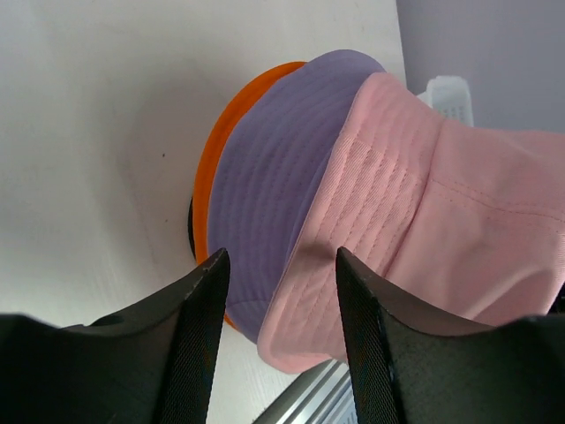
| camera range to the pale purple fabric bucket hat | 170 mm |
